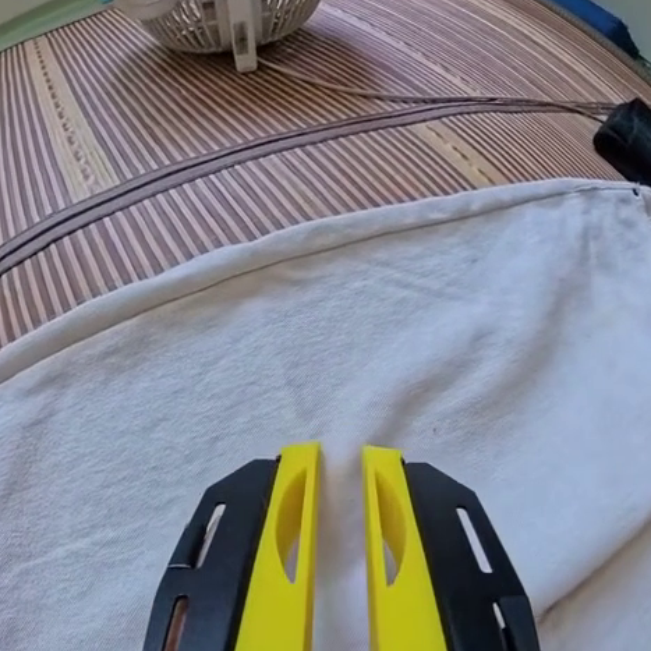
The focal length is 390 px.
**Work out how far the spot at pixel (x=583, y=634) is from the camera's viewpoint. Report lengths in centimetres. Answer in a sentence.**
The z-distance from the camera to the spot at pixel (x=583, y=634) is 16.7 cm.

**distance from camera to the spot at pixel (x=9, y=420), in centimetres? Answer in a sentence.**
The z-distance from the camera to the spot at pixel (x=9, y=420) is 20.3 cm.

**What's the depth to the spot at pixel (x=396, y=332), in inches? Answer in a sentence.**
The spot at pixel (x=396, y=332) has a depth from the camera of 10.0 in.

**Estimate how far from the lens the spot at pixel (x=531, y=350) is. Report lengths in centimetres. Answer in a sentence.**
Relative to the camera, the spot at pixel (x=531, y=350) sits at a depth of 26.4 cm.

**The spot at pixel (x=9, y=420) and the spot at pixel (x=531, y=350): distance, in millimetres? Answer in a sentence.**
A string stretched from the spot at pixel (x=9, y=420) to the spot at pixel (x=531, y=350) would measure 360 mm.

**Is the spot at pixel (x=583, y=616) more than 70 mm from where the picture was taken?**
yep

